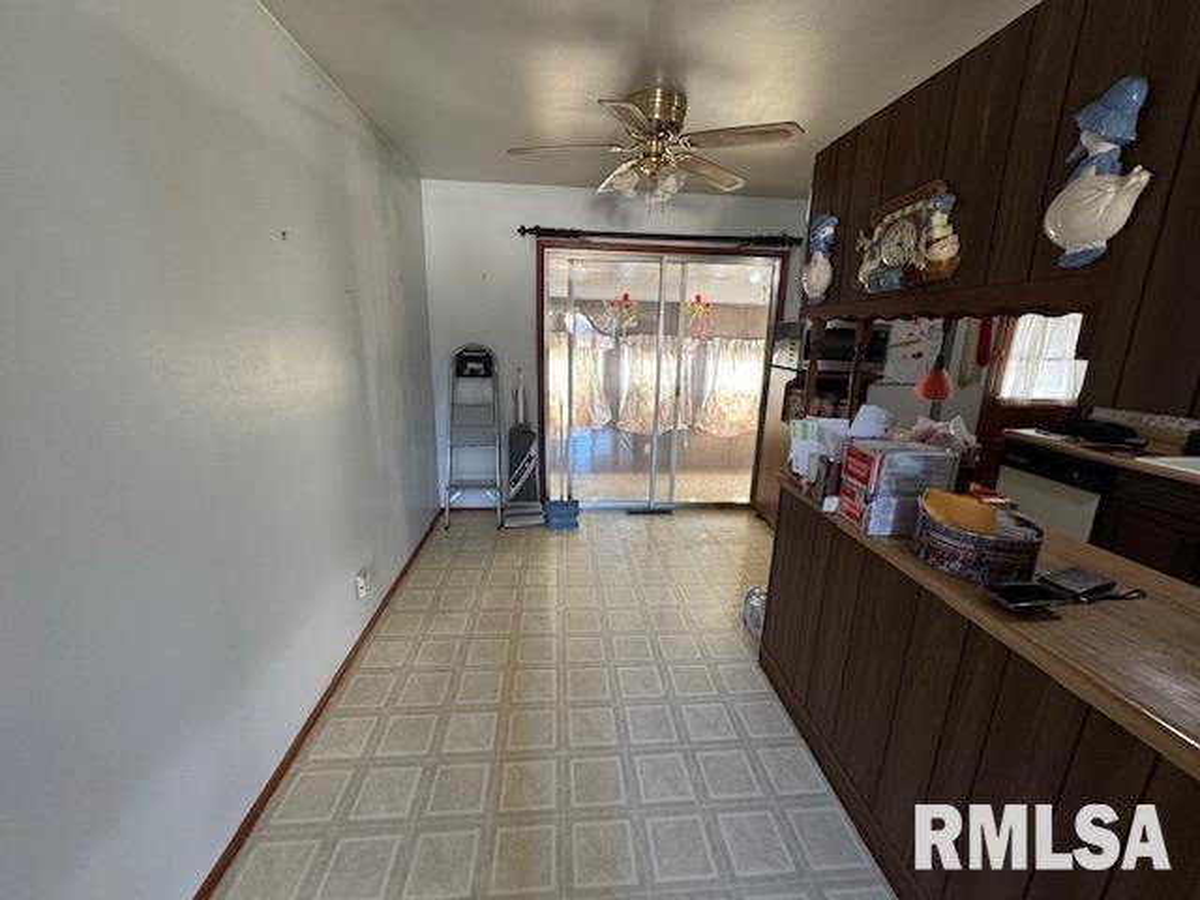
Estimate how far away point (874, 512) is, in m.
1.37
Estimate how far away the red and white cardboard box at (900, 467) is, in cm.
135.0
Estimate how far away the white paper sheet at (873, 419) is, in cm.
156.1
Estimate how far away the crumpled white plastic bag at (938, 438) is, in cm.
145.1
